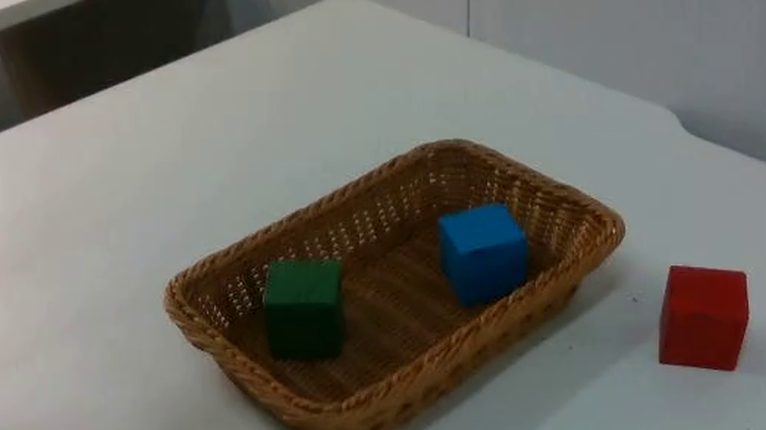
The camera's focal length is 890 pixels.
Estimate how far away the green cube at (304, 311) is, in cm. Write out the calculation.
Real size ~ 6.8 cm
Edge pixels: (304, 260), (304, 358)
Size in the image = 358 - 260 = 98 px
Depth = focal length * real size / size in the image = 890 * 6.8 / 98 = 61.8 cm
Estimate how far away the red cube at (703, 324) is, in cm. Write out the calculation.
Real size ~ 6.5 cm
Edge pixels: (699, 365), (710, 269)
Size in the image = sqrt((710 - 699)**2 + (365 - 269)**2) = 97 px
Depth = focal length * real size / size in the image = 890 * 6.5 / 97 = 59.6 cm
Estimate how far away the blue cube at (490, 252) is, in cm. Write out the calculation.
Real size ~ 6.4 cm
Edge pixels: (442, 265), (526, 244)
Size in the image = sqrt((526 - 442)**2 + (265 - 244)**2) = 87 px
Depth = focal length * real size / size in the image = 890 * 6.4 / 87 = 65.5 cm
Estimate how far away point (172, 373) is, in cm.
63.5
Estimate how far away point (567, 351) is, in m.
0.630
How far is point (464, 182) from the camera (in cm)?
73.1
